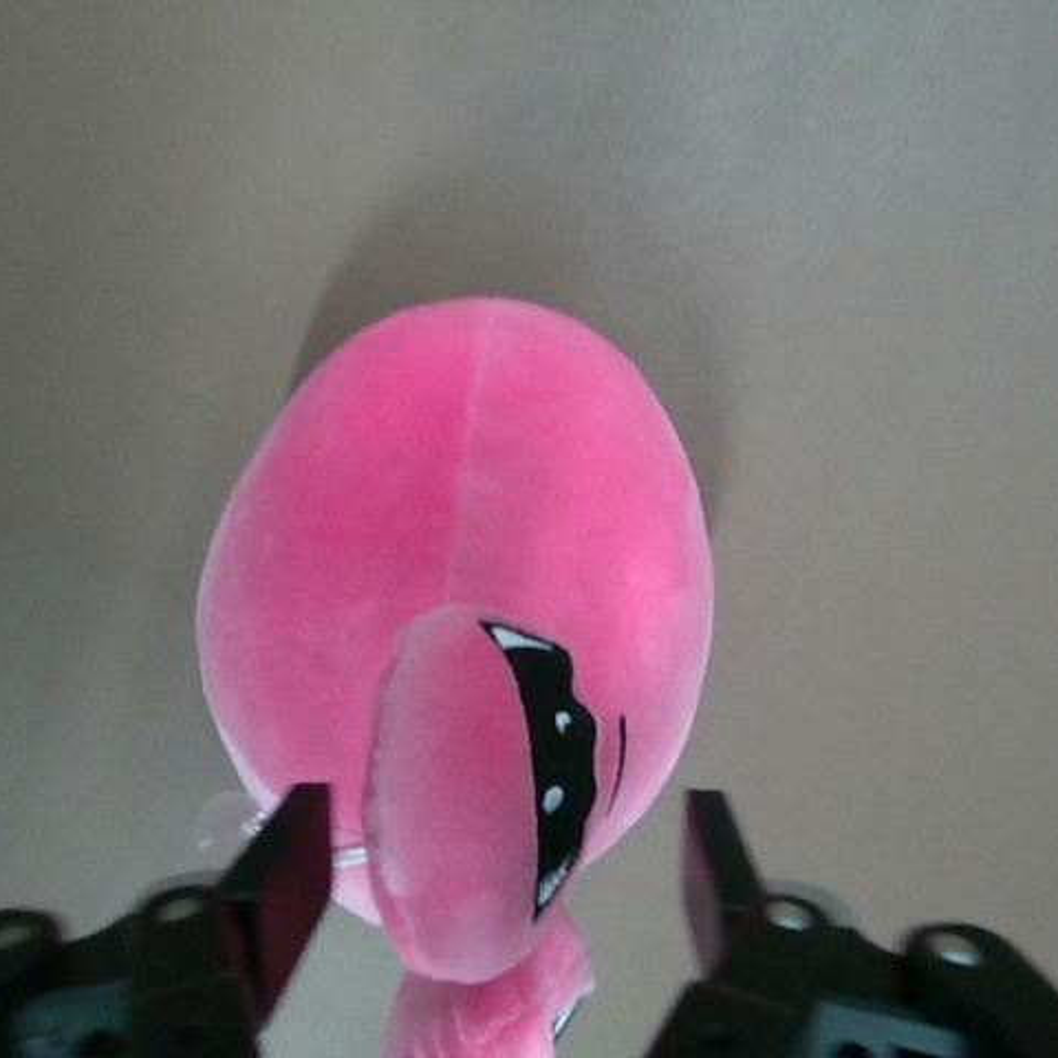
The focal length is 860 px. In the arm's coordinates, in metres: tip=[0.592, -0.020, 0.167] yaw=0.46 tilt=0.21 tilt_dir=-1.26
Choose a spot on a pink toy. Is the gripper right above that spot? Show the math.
Pink toy: at (455, 600)
Spot straight below the gripper: (508, 861)
Gap right in the image ≈ -0.010 m
Gap up in the image ≈ 0.047 m
Image right, in the arm's axes = (cos(yaw), sin(yaw)) = (cos(0.46), sin(0.46)) = (0.896, 0.444)
Image up, in the arm's axes = (-sin(yaw), cos(yaw)) = (-0.444, 0.896)
Move = gap right · image right + gap up · image up = -0.010 · (0.896, 0.444) + 0.047 · (-0.444, 0.896) = (-0.030, 0.038) m
Target = tip + move = (0.592, -0.020) + (-0.030, 0.038) = (0.562, 0.018) m
Distance to move = √((-0.030)² + 0.038²) = 0.048 m
Lined up (within 0.02 m)? 0.048 ≥ 0.02, so no
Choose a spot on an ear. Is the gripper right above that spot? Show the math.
Ear: at (474, 836)
Spot straight below the gripper: (508, 861)
Gap right in the image ≈ -0.002 m
Gap up in the image ≈ 0.023 m
Image right, in the arm's axes = (cos(yaw), sin(yaw)) = (cos(0.46), sin(0.46)) = (0.896, 0.444)
Image up, in the arm's axes = (-sin(yaw), cos(yaw)) = (-0.444, 0.896)
Move = gap right · image right + gap up · image up = -0.002 · (0.896, 0.444) + 0.023 · (-0.444, 0.896) = (-0.012, 0.020) m
Target = tip + move = (0.592, -0.020) + (-0.012, 0.020) = (0.580, 0.000) m
Distance to move = √((-0.012)² + 0.020²) = 0.023 m
Lined up (within 0.02 m)? 0.023 ≥ 0.02, so no
